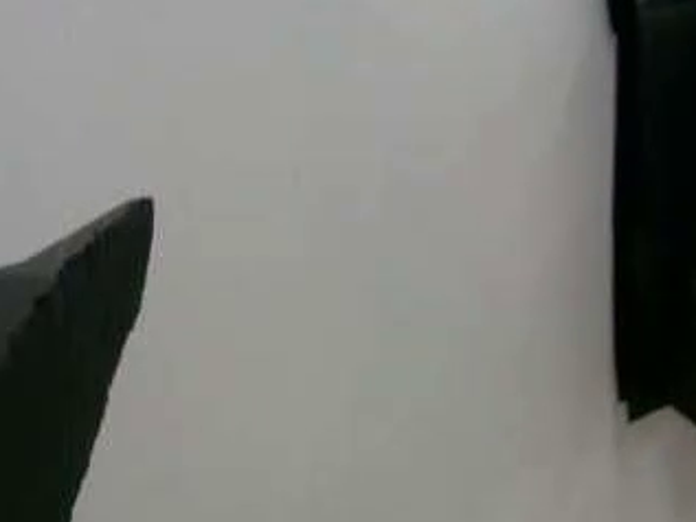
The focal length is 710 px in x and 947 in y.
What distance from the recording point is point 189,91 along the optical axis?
471 mm

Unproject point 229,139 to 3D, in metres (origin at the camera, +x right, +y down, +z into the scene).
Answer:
(-0.078, -0.061, 0.480)

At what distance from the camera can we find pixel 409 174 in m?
0.49

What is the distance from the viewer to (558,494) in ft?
1.95

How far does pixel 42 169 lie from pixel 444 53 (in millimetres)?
277

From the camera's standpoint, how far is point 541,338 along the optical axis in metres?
0.55

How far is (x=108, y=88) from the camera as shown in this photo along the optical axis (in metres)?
0.47

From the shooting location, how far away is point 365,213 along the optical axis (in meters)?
0.50

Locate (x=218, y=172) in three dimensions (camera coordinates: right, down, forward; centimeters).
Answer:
(-8.6, -4.5, 48.6)

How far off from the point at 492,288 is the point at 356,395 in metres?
0.12

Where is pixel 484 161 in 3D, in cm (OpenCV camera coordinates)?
(9.7, -5.2, 49.4)

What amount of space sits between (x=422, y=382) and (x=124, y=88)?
0.27 metres

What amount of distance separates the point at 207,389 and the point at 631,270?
0.32 m

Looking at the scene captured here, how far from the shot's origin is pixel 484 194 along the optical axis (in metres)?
0.50

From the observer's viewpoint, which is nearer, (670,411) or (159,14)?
(159,14)

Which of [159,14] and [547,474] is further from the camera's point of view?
[547,474]

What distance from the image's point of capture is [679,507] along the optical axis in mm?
602

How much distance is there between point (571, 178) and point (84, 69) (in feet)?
1.11

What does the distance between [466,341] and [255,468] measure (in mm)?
179

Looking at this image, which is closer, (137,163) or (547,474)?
(137,163)

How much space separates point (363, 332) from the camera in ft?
1.75
